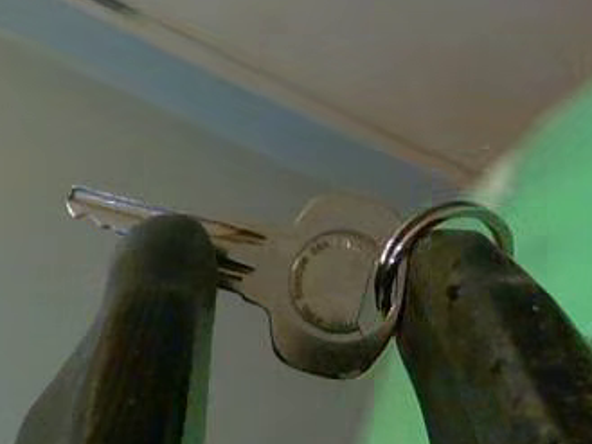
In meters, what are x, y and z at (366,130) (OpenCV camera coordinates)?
(0.094, -0.125, 1.003)

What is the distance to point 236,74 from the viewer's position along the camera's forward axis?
3.236ft

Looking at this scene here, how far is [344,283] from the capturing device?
0.099m

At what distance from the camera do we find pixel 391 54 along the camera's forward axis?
91.7 cm

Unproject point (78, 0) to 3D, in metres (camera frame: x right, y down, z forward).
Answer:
(-0.287, -0.292, 0.949)

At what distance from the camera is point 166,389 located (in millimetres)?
62

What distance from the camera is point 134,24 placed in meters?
0.961

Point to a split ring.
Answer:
[393, 261]

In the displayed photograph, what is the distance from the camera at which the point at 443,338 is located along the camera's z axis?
7.9 centimetres

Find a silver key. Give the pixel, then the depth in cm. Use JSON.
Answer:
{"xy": [312, 284], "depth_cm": 9.9}

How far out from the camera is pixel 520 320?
7.0 cm

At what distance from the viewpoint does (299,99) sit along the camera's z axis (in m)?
0.994

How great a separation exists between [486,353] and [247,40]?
921 millimetres

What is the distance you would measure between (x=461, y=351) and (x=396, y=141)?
0.945 metres
